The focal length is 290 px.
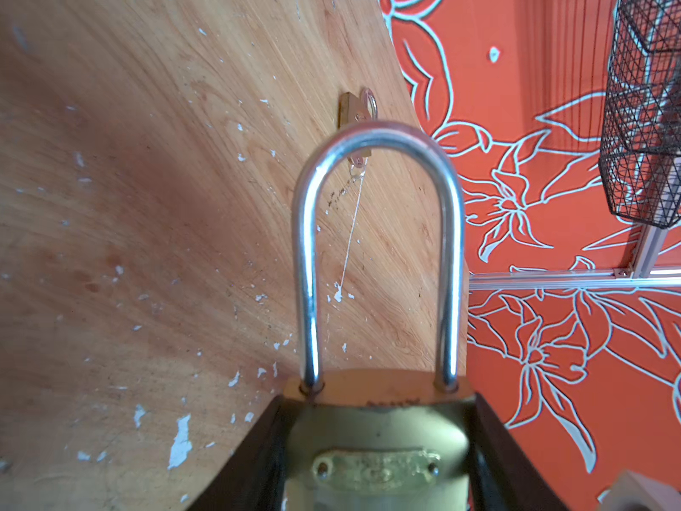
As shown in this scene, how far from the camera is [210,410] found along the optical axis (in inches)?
6.24

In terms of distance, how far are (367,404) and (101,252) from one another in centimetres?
12.1

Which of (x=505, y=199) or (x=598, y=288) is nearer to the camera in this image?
(x=505, y=199)

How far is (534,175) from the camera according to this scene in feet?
1.720

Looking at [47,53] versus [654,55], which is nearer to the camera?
[47,53]

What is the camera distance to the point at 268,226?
0.197 m

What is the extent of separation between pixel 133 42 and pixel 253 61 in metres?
0.073

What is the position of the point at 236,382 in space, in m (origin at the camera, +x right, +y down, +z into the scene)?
(-0.056, 0.066, 0.171)

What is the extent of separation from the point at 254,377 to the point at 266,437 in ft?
0.388

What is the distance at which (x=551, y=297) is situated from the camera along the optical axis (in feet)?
2.342

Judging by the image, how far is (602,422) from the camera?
1.777 feet

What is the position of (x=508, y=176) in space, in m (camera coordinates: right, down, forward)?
(0.347, -0.152, 0.545)

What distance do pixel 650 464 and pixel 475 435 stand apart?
75.0 cm

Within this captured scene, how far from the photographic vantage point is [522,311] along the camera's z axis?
2.413 ft

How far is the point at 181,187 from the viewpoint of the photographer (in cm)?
15.3

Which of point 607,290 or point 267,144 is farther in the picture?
point 607,290

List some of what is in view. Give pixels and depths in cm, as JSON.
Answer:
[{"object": "silver shackle", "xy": [450, 290], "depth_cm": 7.5}]

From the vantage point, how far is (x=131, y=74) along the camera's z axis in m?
0.138
